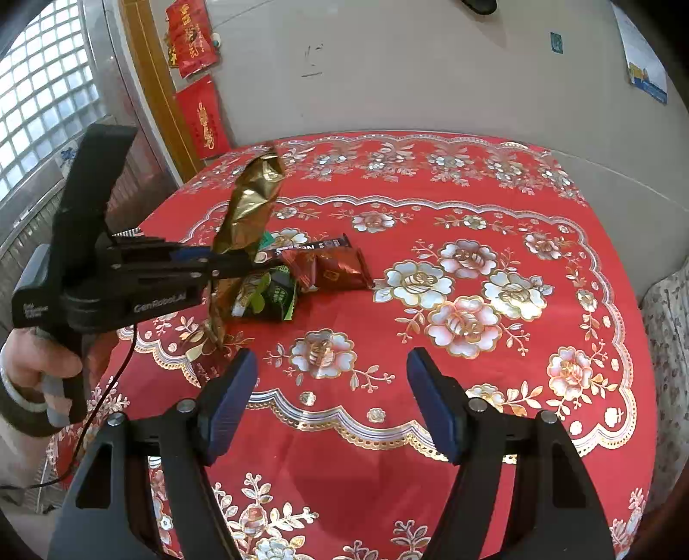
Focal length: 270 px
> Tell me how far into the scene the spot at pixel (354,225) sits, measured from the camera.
About 30 cm from the camera.
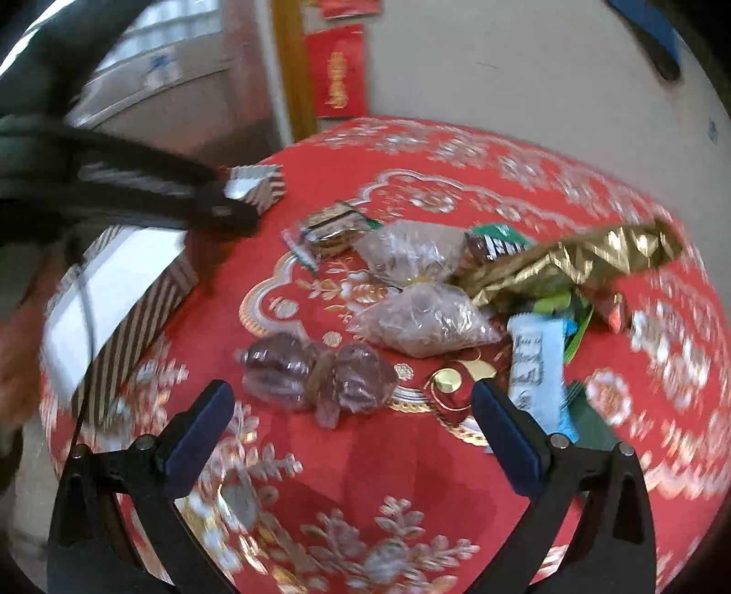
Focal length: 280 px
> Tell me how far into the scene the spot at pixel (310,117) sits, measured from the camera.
About 66 cm from the camera.
